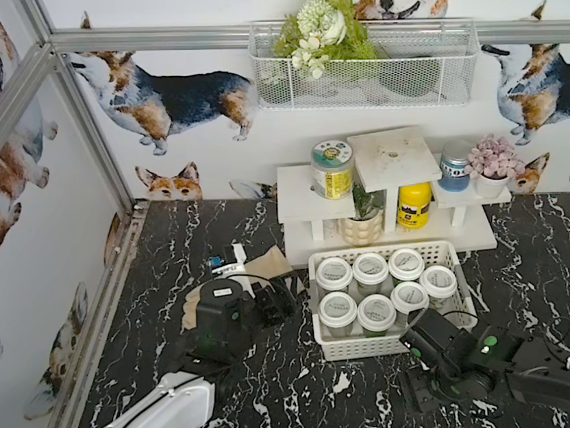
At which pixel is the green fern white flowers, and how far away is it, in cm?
(329, 29), 78.7 cm
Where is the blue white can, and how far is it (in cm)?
(453, 176), 100.1 cm
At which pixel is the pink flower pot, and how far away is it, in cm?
(491, 162), 94.3 cm
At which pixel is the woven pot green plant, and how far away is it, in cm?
(364, 226), 107.9 cm
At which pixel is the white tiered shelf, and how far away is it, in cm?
(398, 200), 108.6 cm
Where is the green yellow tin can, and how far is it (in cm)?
(333, 160), 96.4 cm
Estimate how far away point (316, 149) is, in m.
0.993
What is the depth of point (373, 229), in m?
1.101
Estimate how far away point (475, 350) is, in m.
0.617
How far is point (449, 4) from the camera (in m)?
0.930
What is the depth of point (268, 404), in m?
0.915
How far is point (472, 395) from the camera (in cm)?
61.8
